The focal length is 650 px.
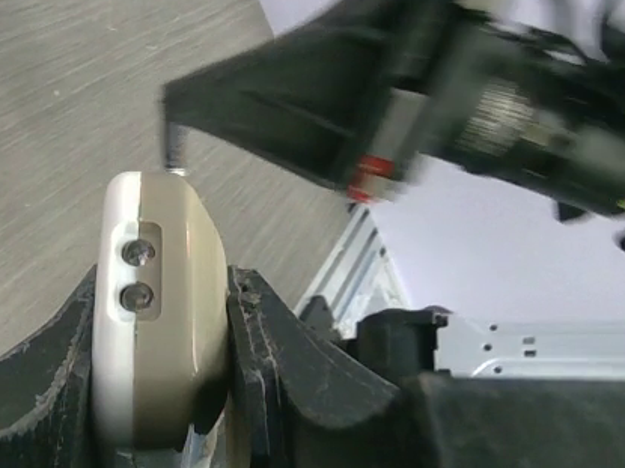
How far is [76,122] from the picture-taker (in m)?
0.450

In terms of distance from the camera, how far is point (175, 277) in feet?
0.330

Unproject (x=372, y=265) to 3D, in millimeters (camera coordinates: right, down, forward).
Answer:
(73, 40, 873)

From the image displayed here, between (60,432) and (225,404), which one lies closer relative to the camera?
(60,432)

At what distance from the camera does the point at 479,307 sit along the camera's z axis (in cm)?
91.0

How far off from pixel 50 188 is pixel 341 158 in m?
0.238

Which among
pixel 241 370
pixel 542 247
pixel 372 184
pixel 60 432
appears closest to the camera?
pixel 60 432

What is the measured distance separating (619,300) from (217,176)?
520 millimetres

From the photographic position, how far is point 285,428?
0.067 metres

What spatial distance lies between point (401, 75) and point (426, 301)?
709mm

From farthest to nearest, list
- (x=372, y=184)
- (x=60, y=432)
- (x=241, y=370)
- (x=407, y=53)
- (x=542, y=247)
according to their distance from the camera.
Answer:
(x=542, y=247), (x=372, y=184), (x=407, y=53), (x=241, y=370), (x=60, y=432)

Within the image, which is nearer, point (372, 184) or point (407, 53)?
point (407, 53)

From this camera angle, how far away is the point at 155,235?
0.340 ft

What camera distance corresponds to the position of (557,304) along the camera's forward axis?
0.872m

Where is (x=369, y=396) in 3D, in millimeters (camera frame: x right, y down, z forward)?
(6, 19, 78)

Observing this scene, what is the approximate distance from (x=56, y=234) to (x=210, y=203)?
0.185m

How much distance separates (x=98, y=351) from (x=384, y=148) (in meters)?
0.185

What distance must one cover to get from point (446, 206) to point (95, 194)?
516 mm

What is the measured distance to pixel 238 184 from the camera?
63.2 cm

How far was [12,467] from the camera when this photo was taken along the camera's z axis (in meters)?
0.048

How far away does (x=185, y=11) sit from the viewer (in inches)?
23.95

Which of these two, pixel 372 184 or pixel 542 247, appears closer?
pixel 372 184

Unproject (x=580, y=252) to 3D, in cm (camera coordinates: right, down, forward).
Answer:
(30.6, 1.9, 83.1)
